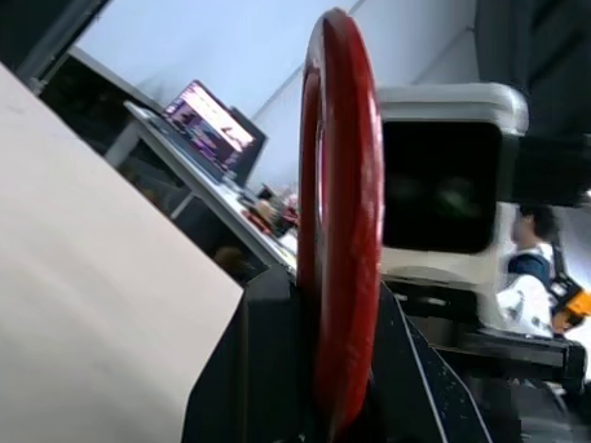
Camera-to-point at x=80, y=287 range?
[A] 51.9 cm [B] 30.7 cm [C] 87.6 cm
[B] 30.7 cm
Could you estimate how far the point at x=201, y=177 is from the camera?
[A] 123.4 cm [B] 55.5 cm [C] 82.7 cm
[A] 123.4 cm
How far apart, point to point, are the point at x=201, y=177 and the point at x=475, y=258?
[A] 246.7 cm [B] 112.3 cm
[B] 112.3 cm
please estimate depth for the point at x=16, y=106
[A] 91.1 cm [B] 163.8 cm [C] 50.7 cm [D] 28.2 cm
[C] 50.7 cm
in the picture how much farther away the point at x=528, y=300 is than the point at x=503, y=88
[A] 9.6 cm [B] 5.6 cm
[A] 9.6 cm
